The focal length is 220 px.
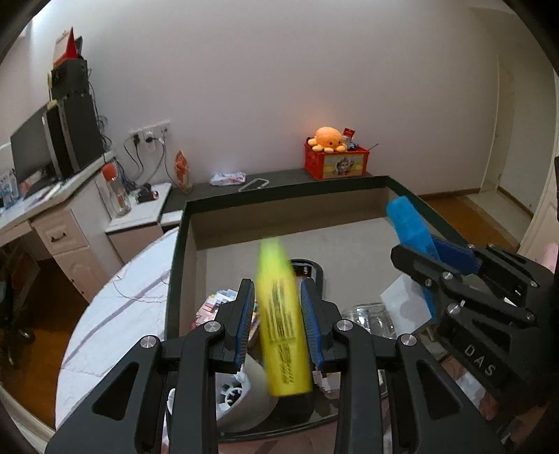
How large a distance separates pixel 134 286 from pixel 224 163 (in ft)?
3.378

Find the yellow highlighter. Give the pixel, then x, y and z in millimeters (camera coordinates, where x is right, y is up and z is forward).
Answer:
[281,321], at (4, -43, 94)

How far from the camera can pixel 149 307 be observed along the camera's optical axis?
0.595 ft

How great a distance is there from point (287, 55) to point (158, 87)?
67.7 cm

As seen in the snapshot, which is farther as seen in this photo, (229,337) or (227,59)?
(227,59)

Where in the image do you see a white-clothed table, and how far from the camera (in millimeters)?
(115, 307), 176 millimeters

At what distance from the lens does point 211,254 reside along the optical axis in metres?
0.240

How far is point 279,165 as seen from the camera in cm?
121.4

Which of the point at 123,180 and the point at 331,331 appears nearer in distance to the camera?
the point at 331,331

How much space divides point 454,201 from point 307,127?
181.8 centimetres

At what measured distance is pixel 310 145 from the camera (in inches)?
41.28

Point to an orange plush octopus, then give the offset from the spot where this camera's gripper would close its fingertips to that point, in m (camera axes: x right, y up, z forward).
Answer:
[328, 138], offset (0.272, 0.489, 0.850)

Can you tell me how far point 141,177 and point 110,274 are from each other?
1.854ft

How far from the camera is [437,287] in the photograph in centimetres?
8.7

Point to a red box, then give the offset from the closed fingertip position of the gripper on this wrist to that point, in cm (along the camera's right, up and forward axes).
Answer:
(335, 162), offset (31.7, 38.3, 91.2)

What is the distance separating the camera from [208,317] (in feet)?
0.488

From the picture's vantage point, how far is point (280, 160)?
47.26 inches

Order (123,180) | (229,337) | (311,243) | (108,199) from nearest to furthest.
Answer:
(229,337) → (311,243) → (108,199) → (123,180)

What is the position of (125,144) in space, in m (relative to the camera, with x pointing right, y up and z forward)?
(-0.808, 0.464, 0.897)

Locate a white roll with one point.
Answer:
(244, 394)

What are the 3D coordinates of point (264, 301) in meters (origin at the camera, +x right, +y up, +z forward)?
(-0.005, -0.035, 0.101)

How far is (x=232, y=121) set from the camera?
1007 mm

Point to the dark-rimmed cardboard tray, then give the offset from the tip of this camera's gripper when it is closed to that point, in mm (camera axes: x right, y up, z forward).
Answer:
(279,204), offset (7, 65, 126)
